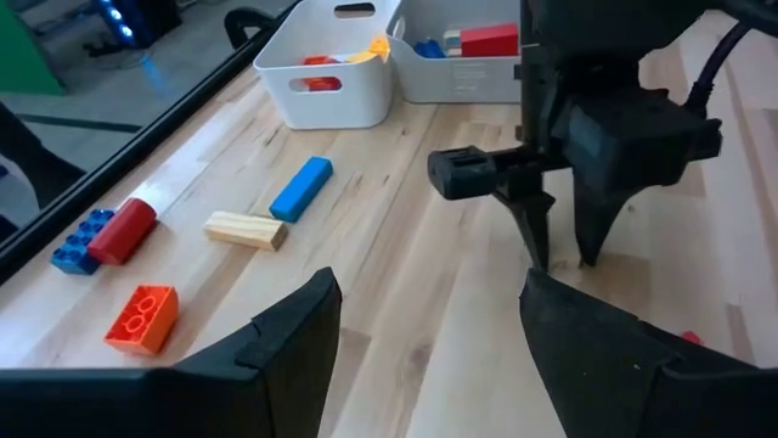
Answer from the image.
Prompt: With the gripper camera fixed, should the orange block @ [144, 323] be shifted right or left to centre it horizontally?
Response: right

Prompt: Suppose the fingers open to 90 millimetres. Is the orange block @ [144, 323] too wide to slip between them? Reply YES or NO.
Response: NO

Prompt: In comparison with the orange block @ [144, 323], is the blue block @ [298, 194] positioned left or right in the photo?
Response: right

